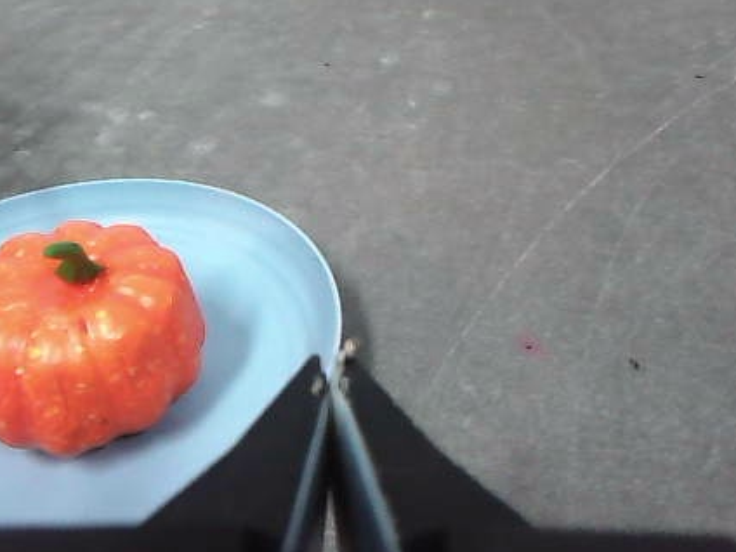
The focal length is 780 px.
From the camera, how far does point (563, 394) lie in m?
0.284

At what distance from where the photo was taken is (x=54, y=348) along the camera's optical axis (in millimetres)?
230

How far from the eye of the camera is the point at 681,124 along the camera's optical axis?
42.4 centimetres

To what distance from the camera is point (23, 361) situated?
0.750ft

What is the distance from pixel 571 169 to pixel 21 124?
12.29 inches

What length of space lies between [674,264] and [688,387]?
0.069 m

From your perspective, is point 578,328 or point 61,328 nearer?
point 61,328

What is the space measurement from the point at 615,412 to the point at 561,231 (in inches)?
4.03

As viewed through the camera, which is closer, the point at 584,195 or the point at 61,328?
the point at 61,328

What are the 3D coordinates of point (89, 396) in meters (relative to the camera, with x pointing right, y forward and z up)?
(-0.084, 0.236, -0.036)

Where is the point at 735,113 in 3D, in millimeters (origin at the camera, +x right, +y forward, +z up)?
(198, 430, 88)

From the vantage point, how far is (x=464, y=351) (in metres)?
0.301

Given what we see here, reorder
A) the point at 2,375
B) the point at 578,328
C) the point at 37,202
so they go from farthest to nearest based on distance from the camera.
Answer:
the point at 37,202, the point at 578,328, the point at 2,375

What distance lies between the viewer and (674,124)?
42.4 centimetres

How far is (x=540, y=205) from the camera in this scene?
1.217 feet

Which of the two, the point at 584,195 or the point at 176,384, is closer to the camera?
the point at 176,384

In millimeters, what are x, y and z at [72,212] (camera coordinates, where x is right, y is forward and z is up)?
(-133, 345, 28)

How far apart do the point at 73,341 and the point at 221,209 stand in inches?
4.87

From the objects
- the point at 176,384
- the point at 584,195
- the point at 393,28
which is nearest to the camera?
the point at 176,384

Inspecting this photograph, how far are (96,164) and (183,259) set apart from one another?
4.43 inches

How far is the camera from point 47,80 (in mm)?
494

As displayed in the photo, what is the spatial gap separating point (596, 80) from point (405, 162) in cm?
14.4

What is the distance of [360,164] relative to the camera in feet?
1.330
